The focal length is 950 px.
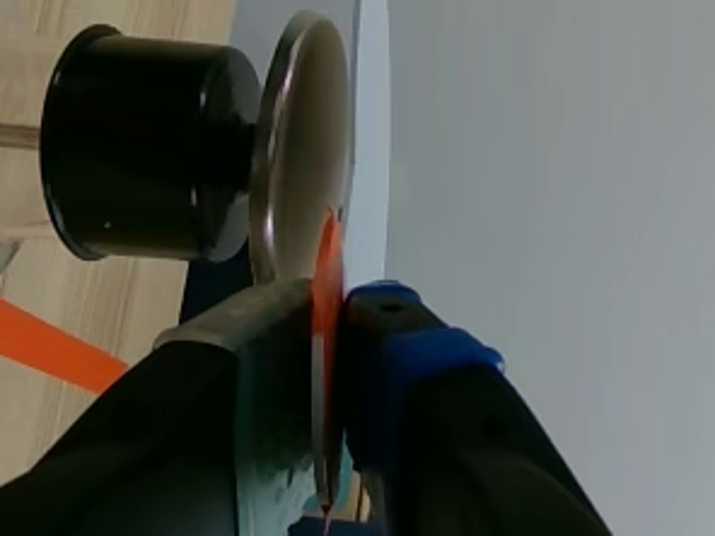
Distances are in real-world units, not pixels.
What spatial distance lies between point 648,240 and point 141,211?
2.118 feet

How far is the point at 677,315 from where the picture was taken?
2.471 ft

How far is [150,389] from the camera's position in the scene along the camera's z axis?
0.307 ft

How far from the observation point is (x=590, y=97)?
718 millimetres

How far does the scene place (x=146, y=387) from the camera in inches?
3.70

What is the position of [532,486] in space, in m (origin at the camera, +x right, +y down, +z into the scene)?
(0.015, 0.019, 0.080)

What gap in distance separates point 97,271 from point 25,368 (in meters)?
0.069

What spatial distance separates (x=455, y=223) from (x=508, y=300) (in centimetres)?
7.8

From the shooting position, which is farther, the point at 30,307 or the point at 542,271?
the point at 542,271

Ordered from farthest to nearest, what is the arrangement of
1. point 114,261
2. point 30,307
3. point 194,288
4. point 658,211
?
1. point 658,211
2. point 194,288
3. point 114,261
4. point 30,307

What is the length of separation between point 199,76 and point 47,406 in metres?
0.286

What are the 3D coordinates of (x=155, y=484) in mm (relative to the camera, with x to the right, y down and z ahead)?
(-17, 19, 83)

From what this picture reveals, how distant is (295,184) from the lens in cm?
14.9

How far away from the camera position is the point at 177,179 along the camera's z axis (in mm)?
149

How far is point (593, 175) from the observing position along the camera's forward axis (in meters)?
0.733

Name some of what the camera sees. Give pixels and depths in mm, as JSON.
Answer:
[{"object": "metal plate", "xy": [293, 131], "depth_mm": 146}]

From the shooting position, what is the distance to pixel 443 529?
0.297 ft
